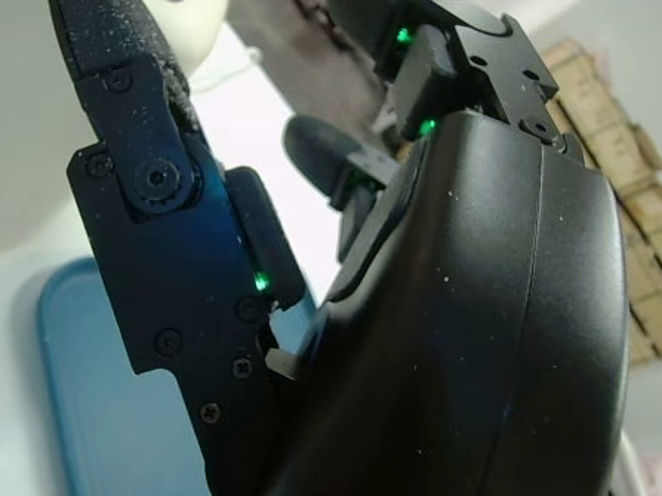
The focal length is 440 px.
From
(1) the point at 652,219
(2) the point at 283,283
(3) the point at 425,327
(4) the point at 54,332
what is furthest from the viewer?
(1) the point at 652,219

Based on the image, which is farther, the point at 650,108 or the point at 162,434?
the point at 650,108

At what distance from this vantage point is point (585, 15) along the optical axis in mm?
3559

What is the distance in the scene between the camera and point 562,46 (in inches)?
143.76

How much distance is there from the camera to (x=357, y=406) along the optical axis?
0.057 meters

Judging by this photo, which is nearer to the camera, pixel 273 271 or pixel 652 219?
pixel 273 271

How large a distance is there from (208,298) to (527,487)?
1.96 inches

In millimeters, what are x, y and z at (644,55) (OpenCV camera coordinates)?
(2445, -1501, 3463)

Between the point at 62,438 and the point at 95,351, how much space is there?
0.043m

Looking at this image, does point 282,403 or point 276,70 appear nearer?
point 282,403

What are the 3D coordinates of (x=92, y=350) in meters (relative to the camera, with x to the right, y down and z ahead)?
(-0.121, 0.052, 0.224)

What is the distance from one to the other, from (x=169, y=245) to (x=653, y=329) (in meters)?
4.171

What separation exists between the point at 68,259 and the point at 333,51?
11.572ft

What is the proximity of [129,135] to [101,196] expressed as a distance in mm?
11

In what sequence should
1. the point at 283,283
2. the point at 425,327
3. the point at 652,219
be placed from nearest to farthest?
the point at 425,327
the point at 283,283
the point at 652,219

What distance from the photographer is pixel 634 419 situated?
3.491 metres

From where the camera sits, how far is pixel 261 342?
74 mm

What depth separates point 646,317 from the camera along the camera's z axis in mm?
3439

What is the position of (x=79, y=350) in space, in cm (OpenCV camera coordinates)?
(-12.5, 5.1, 21.9)

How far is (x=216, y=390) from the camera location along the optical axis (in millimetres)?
71

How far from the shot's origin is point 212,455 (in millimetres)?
71

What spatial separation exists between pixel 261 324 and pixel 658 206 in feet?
13.209

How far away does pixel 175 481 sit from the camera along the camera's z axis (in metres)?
0.232
